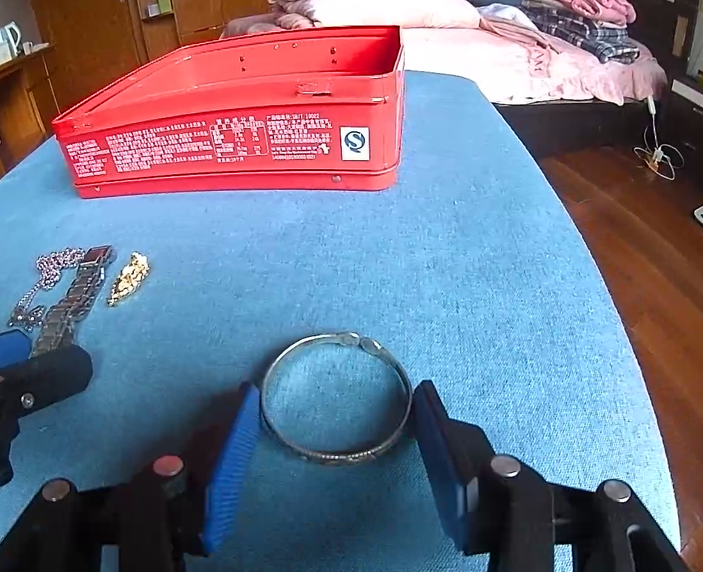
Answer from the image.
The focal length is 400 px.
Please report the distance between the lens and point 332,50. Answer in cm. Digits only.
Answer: 35.5
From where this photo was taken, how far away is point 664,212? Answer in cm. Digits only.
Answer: 111.0
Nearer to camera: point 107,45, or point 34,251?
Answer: point 34,251
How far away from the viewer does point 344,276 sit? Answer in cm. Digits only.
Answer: 16.9
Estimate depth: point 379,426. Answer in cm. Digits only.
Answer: 11.9
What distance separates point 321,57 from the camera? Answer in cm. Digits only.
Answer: 36.1
